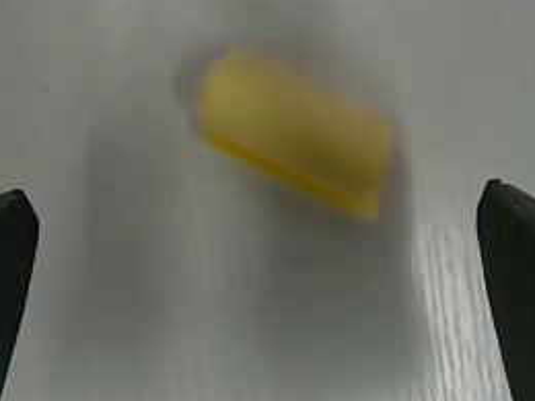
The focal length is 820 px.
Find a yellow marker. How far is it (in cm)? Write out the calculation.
Location: (317, 142)
Opposite edges: (202, 84), (384, 175)
Apparent span = sqrt((384 - 202)**2 + (175 - 84)**2) = 203 px
Actual span ~ 4.0 cm
Depth = focal length * actual span / apparent span = 820 * 4.0 / 203 = 16.2 cm
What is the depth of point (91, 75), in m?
0.168
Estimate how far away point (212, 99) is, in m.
0.158
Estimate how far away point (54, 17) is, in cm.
16.7
